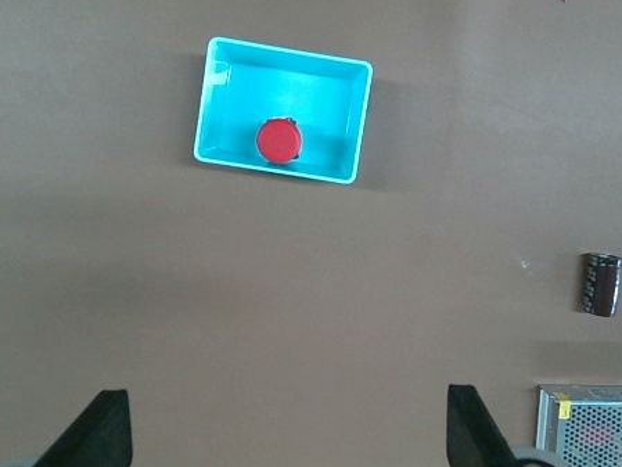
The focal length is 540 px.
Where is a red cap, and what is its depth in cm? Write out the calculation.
Pixel: (280, 140)
Edge pixels: (279, 118), (279, 164)
Span in pixels = 164 - 118 = 46 px
Actual span ~ 3.9 cm
Distance = focal length * actual span / span in pixels = 540 * 3.9 / 46 = 45.8 cm
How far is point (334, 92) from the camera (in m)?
0.53
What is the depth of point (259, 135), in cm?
45.7
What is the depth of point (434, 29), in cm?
53.2
